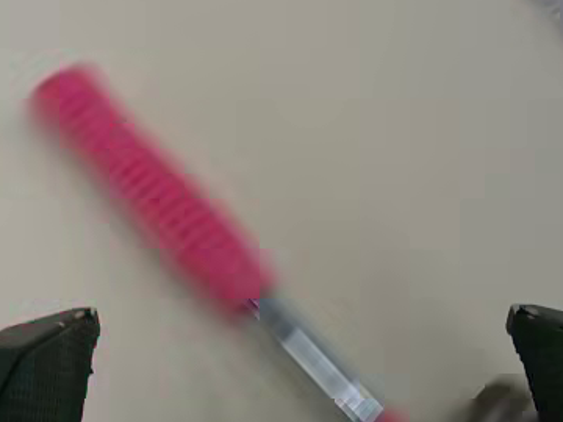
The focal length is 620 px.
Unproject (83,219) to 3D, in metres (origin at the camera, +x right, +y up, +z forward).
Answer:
(-0.061, -0.003, 0.185)

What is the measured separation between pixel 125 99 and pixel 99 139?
3.2cm

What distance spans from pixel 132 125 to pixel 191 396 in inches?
3.39

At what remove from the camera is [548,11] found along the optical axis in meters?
0.258

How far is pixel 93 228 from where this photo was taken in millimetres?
183

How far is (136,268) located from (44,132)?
62 mm

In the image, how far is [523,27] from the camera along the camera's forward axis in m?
0.252

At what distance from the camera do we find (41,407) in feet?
0.244

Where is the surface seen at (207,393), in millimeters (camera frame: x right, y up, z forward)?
(-20, -48, 156)

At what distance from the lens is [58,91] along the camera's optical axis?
0.638ft

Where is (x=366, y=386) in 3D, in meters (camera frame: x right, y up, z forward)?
(0.022, -0.046, 0.157)

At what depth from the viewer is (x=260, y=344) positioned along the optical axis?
165 mm

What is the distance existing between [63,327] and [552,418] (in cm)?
7.3

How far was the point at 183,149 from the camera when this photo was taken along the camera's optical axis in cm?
20.4

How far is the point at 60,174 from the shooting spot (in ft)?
0.637

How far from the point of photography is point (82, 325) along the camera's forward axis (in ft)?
0.307

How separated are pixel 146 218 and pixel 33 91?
0.238 ft

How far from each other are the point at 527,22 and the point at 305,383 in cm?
17.8
